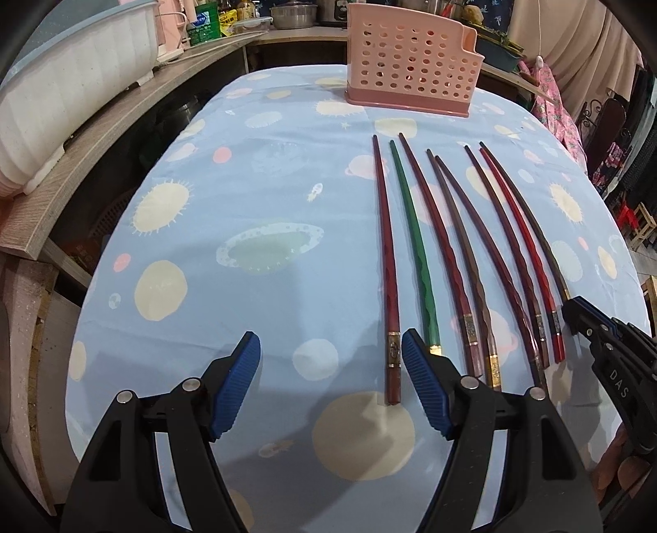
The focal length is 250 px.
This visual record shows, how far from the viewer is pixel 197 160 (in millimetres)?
223

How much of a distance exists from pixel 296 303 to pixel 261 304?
21 mm

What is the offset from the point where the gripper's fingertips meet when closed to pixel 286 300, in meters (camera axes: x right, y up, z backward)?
(-0.025, 0.014, -0.018)

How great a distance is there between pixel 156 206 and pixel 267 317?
0.161 meters

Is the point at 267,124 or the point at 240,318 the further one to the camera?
the point at 267,124

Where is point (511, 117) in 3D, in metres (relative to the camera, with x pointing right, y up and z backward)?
(0.344, 0.280, -0.319)

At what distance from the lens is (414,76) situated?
0.790ft

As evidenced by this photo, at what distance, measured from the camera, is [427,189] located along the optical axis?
0.628ft

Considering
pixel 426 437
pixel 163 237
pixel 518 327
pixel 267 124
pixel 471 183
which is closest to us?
pixel 426 437

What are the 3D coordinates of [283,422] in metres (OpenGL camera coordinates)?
(-0.024, -0.083, -0.113)

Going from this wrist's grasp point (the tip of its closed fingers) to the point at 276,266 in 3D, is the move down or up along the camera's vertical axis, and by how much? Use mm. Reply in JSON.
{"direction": "up", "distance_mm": 34}

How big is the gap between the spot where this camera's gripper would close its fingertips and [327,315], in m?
0.015

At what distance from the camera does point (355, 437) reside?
109 mm

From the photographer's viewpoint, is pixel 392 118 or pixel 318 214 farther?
pixel 392 118

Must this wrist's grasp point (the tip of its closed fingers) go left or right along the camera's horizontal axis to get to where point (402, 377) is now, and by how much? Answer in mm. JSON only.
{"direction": "right", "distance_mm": 40}

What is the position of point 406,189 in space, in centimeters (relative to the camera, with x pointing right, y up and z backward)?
(6.3, 6.2, -19.2)

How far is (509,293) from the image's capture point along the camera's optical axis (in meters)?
0.147

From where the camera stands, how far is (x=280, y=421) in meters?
0.113

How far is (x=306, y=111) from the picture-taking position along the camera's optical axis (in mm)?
269

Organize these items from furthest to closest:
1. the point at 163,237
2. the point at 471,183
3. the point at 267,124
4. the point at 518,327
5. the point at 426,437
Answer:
1. the point at 267,124
2. the point at 471,183
3. the point at 163,237
4. the point at 518,327
5. the point at 426,437

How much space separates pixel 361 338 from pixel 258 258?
3.30 inches

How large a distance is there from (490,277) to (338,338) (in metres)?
0.117

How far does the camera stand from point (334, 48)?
610 mm

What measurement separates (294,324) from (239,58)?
2.641 feet

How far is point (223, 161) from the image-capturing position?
0.717 feet

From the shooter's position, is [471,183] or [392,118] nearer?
[471,183]

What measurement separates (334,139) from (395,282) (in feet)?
0.538
